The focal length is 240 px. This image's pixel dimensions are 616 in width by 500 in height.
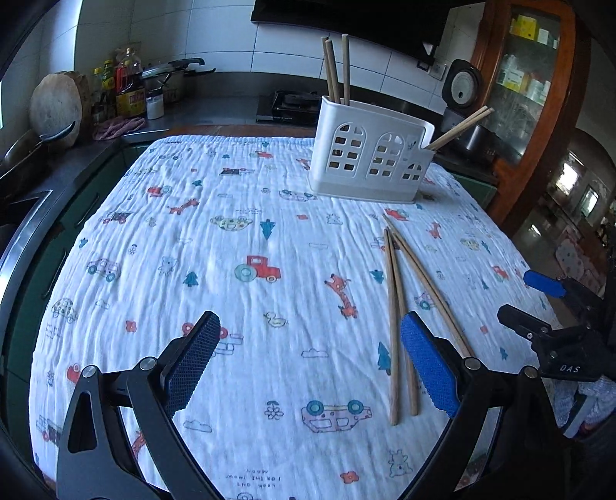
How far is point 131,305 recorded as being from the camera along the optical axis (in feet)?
0.56

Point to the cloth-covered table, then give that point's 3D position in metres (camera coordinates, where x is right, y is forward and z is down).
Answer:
(231, 239), at (-0.088, 0.255, -0.011)

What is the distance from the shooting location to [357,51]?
0.82 m

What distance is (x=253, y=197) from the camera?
321 mm

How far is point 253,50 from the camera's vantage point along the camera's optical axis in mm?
763

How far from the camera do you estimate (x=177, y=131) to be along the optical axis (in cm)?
48.7

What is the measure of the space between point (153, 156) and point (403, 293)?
495 mm

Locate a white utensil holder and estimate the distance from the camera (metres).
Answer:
(370,158), 0.312 metres

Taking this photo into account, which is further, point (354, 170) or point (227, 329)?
point (354, 170)

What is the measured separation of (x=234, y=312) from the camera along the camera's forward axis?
0.20m

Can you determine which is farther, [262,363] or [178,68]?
[178,68]

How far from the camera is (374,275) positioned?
25.5 centimetres

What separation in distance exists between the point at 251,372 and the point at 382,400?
0.357ft

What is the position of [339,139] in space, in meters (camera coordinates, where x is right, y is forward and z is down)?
(0.038, 0.292, -0.146)

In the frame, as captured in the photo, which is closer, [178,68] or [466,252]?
[466,252]

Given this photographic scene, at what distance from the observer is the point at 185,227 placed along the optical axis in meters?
0.26

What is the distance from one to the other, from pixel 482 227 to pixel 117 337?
0.60 metres

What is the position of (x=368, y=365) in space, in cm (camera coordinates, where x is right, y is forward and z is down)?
(4.9, 18.2, 10.1)

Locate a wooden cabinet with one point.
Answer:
[531, 77]

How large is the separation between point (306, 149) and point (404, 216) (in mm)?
252

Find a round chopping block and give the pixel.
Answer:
[56,108]
